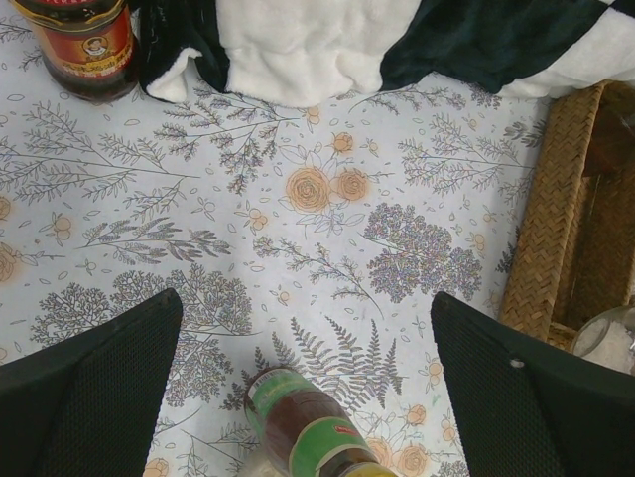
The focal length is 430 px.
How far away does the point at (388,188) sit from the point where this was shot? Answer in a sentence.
The distance from the camera to the point at (388,188) is 39.3 cm.
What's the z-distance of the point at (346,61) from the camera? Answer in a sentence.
In this image, the depth of the point at (346,61) is roughly 35.7 cm.
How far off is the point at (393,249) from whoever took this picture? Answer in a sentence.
The point at (393,249) sits 38.8 cm from the camera.
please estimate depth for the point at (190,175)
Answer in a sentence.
The distance between the camera and the point at (190,175) comes out to 33.9 cm.
